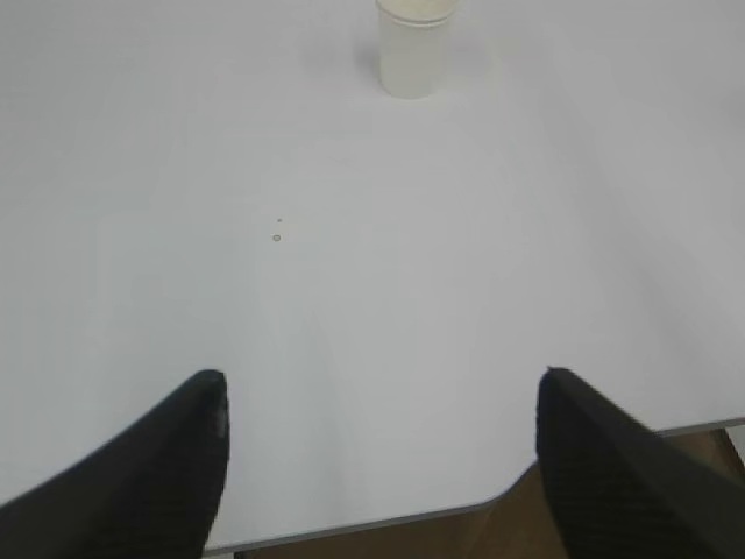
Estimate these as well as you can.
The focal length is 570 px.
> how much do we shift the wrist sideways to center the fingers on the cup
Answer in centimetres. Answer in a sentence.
Laterally, the cup lies away from the gripper tips by 2.9 cm right.
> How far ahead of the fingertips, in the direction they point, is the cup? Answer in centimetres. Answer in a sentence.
For the fingertips to be even with the cup, the arm must advance 42.8 cm.
